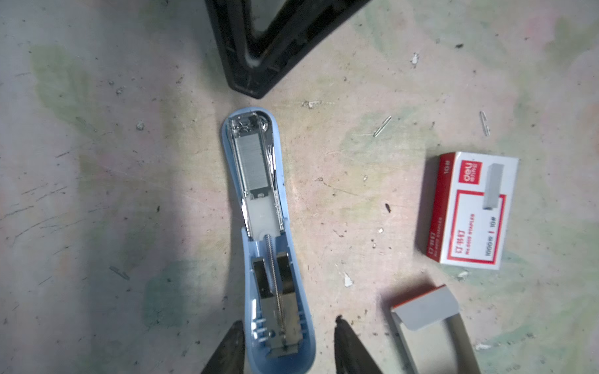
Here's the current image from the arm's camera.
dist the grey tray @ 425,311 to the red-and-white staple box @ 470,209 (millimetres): 51
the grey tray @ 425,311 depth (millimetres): 109
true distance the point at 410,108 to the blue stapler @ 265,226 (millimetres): 95
